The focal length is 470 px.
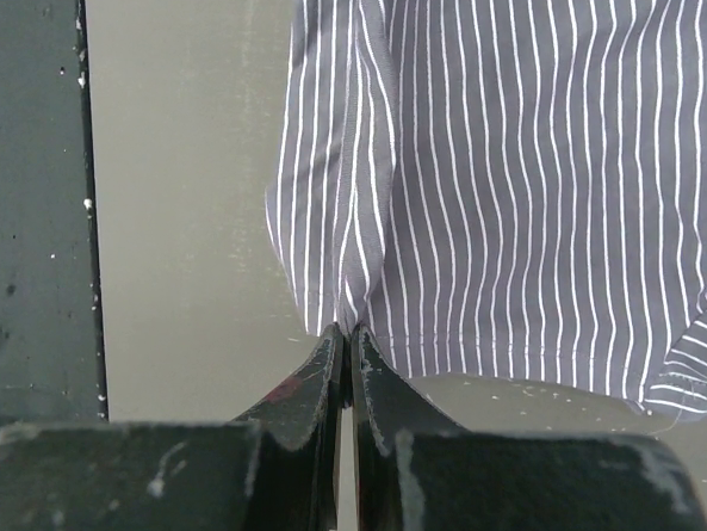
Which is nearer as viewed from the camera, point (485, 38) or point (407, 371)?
point (485, 38)

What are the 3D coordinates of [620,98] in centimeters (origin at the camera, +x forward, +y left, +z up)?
(18.2, -10.6, 6.6)

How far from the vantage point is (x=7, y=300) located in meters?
0.23

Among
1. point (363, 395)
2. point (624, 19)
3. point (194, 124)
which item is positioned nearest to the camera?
point (363, 395)

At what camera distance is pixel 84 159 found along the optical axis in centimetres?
21.3

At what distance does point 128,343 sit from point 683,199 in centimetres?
26.2

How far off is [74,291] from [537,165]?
0.22 meters

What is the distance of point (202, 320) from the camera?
0.23 m

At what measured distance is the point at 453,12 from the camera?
7.11 inches

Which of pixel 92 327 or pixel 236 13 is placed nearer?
pixel 236 13

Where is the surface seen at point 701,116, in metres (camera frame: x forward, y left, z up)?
(0.180, -0.137, 0.059)

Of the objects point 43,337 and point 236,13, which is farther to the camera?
point 43,337

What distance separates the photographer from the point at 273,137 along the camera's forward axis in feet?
0.67

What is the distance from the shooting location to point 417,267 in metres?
0.20

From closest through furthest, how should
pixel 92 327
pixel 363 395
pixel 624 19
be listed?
pixel 363 395, pixel 624 19, pixel 92 327

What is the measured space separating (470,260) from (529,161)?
4.7cm

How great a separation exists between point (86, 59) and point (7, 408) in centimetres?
18.4

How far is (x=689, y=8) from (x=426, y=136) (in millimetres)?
108

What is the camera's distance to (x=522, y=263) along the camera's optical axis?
199 mm

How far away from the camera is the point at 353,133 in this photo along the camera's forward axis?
18.7 centimetres

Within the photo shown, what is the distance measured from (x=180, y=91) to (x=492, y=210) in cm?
14.3

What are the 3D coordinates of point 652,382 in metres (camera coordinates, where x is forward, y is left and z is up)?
(0.206, -0.135, -0.053)

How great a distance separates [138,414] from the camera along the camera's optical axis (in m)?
0.24
